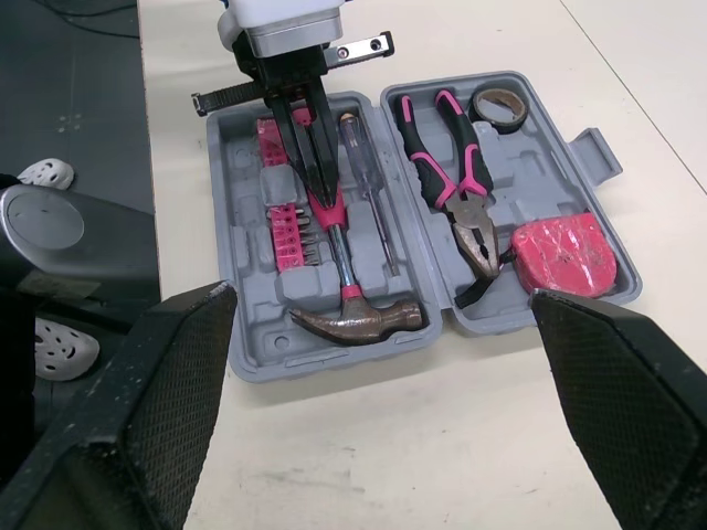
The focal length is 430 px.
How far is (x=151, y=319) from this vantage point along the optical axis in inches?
2.83

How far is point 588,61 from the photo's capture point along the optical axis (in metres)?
0.385

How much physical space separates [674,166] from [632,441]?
1.149 ft

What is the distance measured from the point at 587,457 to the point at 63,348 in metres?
0.998

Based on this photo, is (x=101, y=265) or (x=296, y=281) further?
(x=101, y=265)

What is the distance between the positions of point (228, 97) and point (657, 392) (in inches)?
10.75

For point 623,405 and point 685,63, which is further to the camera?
point 685,63

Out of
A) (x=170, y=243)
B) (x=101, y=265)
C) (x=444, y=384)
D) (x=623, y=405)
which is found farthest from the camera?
(x=101, y=265)

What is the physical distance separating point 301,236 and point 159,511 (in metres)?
0.215

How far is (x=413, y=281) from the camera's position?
25.9cm

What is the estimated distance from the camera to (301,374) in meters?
0.234

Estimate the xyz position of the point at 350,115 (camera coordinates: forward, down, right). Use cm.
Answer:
(31.5, -11.1, -0.4)

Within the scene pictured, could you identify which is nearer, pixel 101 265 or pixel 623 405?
pixel 623 405

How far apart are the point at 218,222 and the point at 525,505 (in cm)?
23.2

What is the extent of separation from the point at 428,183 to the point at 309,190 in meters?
0.079

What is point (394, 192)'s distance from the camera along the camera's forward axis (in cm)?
28.1

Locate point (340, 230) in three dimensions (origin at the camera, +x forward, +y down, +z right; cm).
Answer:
(27.1, -2.4, -0.9)

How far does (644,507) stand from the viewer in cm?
6.6

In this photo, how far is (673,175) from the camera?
32.9 centimetres

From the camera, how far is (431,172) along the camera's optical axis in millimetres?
290

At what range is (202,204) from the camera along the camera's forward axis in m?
0.299

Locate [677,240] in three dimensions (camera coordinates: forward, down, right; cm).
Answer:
(30.1, -2.0, 22.5)

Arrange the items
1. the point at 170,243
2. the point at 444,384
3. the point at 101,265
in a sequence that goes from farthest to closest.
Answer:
the point at 101,265, the point at 170,243, the point at 444,384
